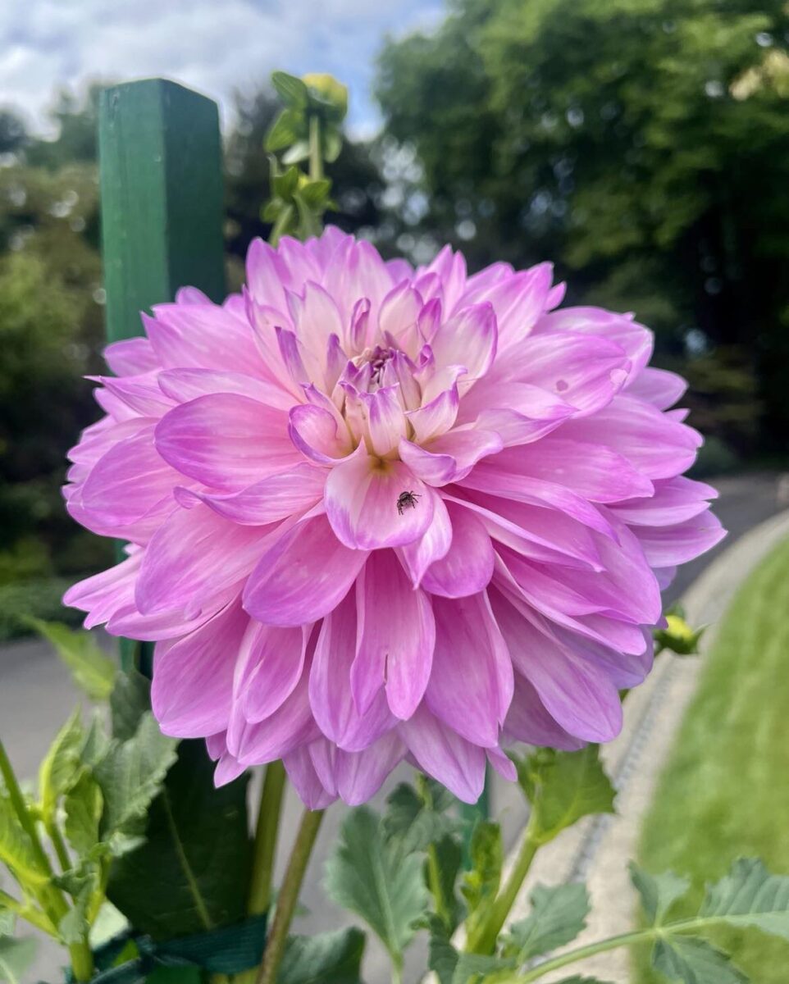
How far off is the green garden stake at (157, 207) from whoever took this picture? 16 inches from the camera.
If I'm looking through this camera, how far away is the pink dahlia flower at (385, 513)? Approximately 12 inches.
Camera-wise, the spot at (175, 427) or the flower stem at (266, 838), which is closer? The spot at (175, 427) is closer to the camera.
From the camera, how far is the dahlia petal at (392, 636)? Its depth is about 12 inches.
